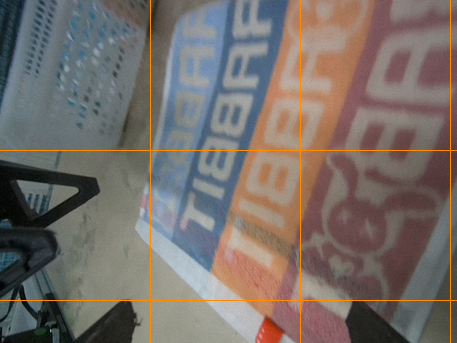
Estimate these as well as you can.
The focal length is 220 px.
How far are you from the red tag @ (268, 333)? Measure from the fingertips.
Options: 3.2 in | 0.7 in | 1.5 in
3.2 in
